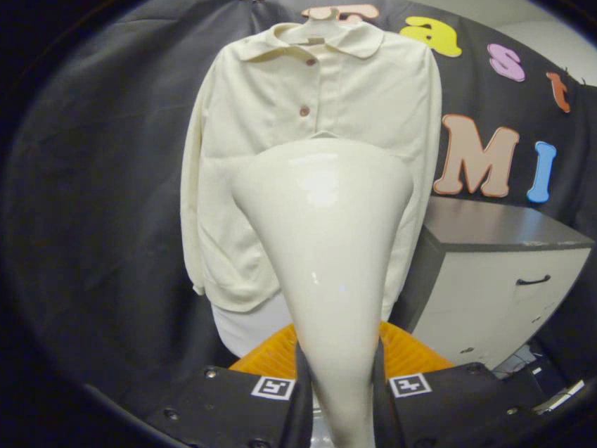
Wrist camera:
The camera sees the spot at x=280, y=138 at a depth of 12.2 in.
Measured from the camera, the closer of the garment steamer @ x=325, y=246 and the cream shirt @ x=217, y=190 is the garment steamer.
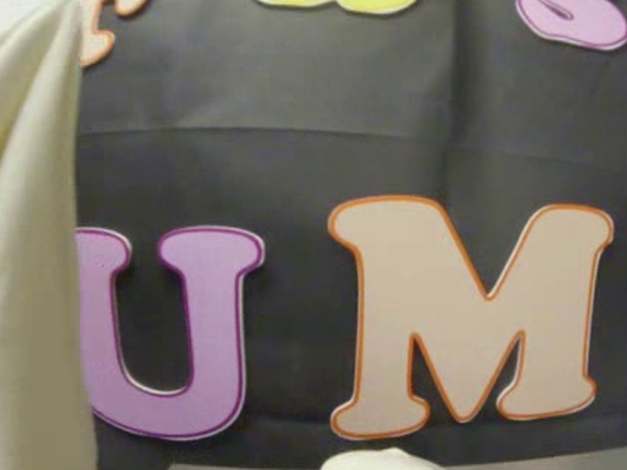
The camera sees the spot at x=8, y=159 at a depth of 7.6 in.
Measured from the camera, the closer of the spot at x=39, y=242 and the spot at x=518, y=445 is the spot at x=39, y=242.
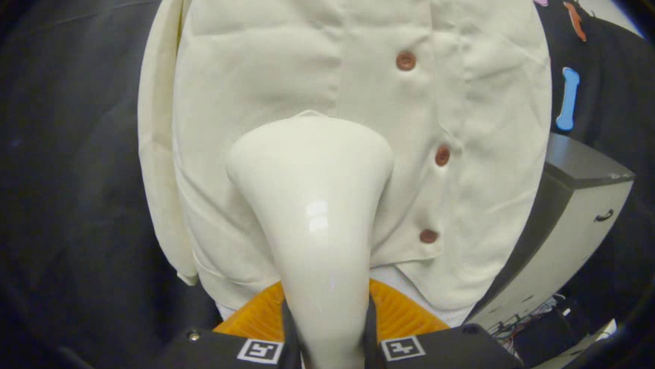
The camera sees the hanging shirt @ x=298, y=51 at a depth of 5.7 in.
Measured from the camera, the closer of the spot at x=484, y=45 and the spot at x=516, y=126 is the spot at x=484, y=45.
